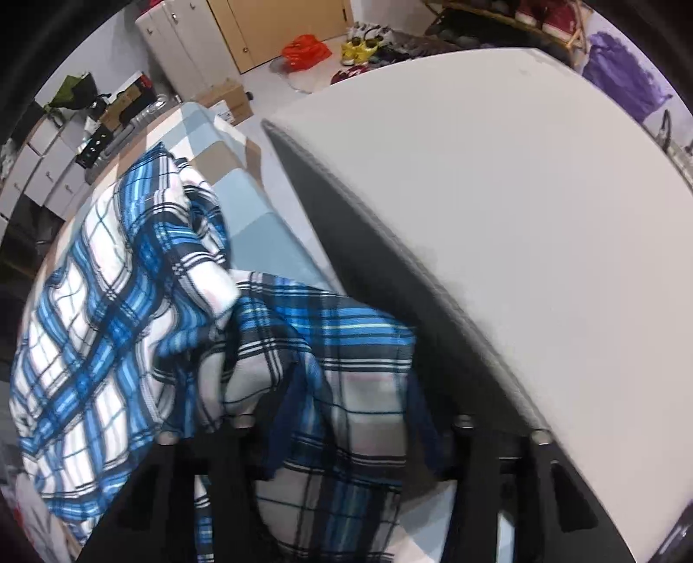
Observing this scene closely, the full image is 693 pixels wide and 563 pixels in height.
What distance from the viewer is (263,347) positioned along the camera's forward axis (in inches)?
4.28

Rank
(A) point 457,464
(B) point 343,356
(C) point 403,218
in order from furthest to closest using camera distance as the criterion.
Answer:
1. (B) point 343,356
2. (C) point 403,218
3. (A) point 457,464

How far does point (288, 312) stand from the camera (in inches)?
4.43

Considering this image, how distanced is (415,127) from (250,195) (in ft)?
0.360

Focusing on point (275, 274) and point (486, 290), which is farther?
point (275, 274)

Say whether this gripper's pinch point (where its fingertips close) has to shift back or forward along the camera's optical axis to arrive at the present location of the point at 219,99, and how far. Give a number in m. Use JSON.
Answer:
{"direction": "forward", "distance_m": 0.573}

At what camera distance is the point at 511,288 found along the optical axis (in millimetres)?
74

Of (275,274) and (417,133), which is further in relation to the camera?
(275,274)

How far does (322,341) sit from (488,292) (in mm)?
69

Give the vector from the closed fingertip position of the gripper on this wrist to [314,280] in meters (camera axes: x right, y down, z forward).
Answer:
(-0.020, -0.046, 0.001)

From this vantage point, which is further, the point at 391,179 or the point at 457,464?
the point at 391,179

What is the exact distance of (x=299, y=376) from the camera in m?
0.105

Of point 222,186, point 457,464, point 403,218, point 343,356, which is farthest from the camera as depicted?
point 222,186

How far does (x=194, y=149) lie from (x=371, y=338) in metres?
0.232

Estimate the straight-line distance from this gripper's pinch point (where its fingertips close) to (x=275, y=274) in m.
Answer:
0.064

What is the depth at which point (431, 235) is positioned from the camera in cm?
8.2

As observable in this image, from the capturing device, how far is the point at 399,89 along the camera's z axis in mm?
108

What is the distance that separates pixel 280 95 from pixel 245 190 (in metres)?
1.105

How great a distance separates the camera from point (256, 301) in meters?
0.113

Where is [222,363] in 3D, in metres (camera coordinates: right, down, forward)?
(-0.062, 0.031, 0.113)

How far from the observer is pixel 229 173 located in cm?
16.4

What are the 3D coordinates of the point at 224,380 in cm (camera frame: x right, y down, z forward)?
(-6.1, 3.8, 11.1)

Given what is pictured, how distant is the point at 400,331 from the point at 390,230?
1.69 inches

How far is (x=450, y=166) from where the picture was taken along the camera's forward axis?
0.089 meters

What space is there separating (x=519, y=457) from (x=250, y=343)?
112 mm

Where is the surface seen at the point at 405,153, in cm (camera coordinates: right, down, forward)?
(2.0, -5.7, 9.4)

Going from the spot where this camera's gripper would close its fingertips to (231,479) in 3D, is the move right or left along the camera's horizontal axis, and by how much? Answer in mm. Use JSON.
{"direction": "left", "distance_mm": 32}
